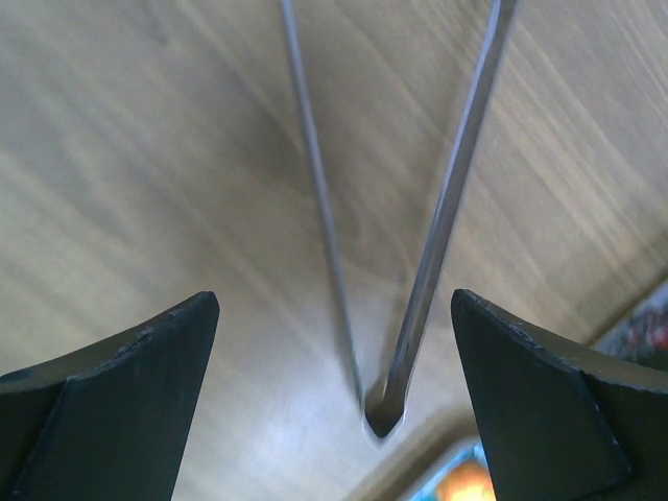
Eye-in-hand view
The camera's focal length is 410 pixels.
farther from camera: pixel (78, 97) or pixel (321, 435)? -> pixel (321, 435)
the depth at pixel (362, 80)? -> 0.188 m
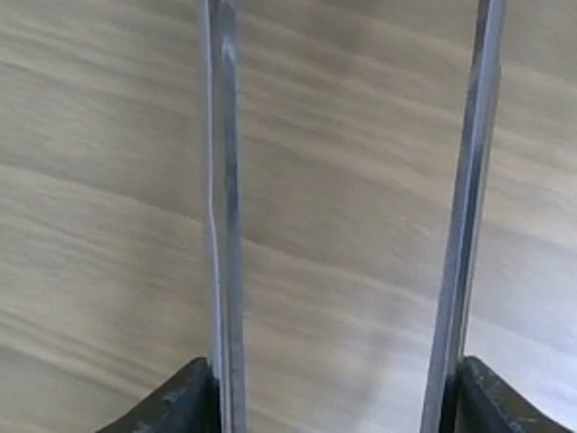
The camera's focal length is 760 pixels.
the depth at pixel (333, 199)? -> 0.208 m
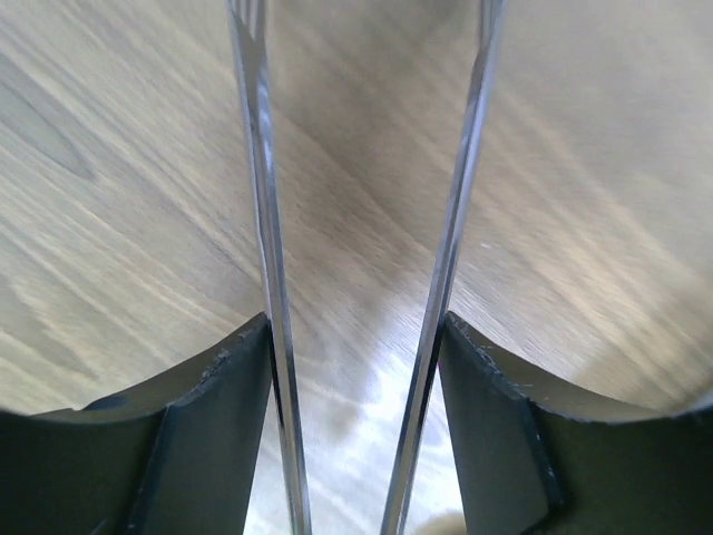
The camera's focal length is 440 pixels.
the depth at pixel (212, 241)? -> 0.177 m
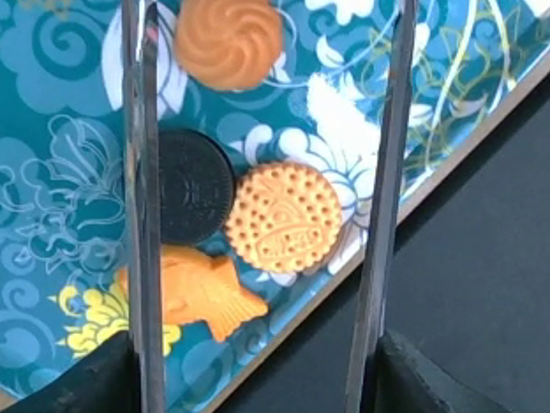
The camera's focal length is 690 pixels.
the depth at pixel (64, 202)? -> 0.291 m
